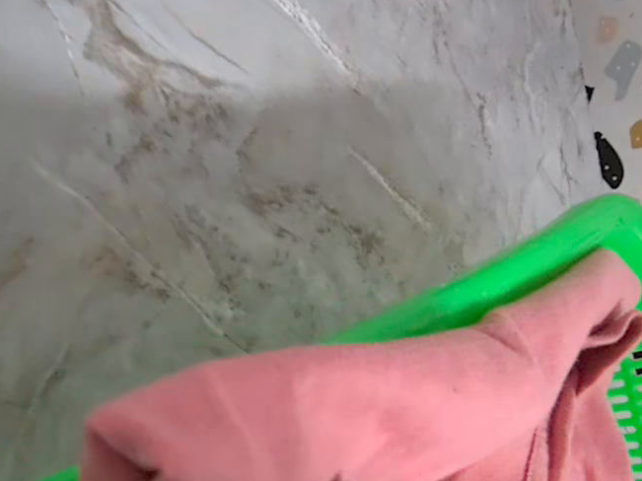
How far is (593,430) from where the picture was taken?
255 millimetres

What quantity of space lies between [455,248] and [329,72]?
11.2 centimetres

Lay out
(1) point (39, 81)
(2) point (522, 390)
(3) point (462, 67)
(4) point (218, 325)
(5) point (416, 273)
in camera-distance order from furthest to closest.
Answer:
(3) point (462, 67), (5) point (416, 273), (4) point (218, 325), (1) point (39, 81), (2) point (522, 390)

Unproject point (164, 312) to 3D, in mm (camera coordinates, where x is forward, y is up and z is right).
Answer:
(222, -24, -54)

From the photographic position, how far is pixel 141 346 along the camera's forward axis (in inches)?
8.36

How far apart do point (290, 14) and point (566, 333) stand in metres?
0.174

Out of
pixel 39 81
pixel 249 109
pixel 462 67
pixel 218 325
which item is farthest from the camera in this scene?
pixel 462 67

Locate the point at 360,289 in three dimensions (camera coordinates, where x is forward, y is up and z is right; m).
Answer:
(0.302, -0.023, 0.016)

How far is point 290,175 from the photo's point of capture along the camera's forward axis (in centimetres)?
28.3

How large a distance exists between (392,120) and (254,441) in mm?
263

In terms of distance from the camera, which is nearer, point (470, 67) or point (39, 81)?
point (39, 81)

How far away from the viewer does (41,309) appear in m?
0.189

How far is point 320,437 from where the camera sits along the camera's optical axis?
113mm

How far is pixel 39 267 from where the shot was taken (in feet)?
0.633

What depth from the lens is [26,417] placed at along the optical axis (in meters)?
0.178

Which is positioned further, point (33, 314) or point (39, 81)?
point (39, 81)

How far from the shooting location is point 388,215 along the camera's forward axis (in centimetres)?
32.9

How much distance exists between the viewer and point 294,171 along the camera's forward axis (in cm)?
28.6

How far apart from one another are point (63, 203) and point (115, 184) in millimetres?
21

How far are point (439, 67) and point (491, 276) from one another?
0.210m

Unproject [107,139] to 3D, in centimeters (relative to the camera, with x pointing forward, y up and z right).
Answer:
(22.1, 3.0, -7.2)

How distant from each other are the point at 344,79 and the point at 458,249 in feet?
0.347

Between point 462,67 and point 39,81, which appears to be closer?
point 39,81
